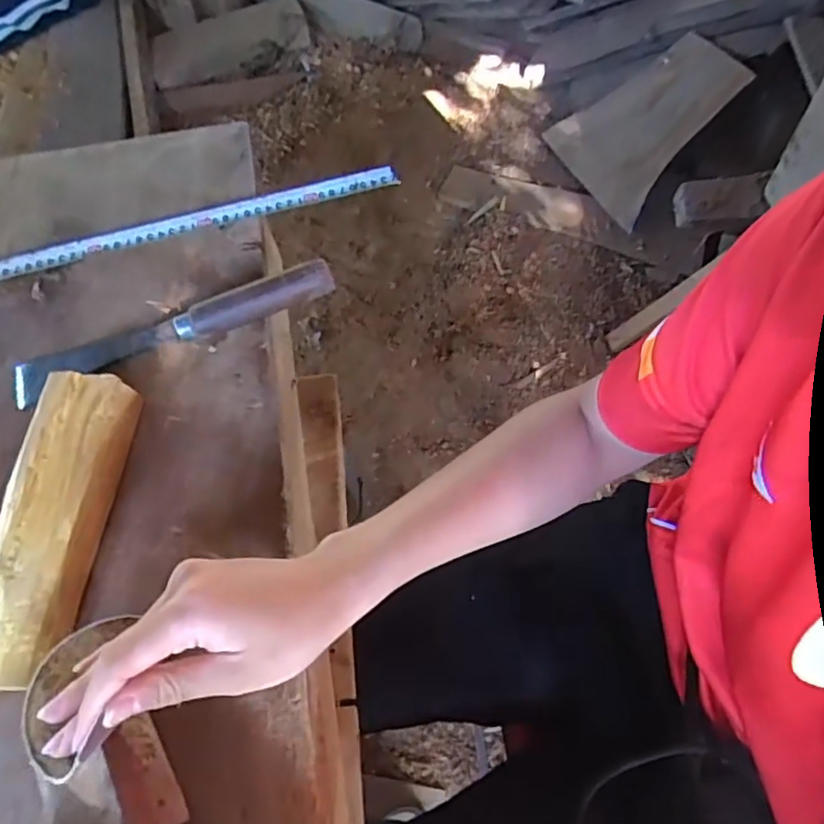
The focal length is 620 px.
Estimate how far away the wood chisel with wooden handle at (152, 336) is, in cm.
49.6
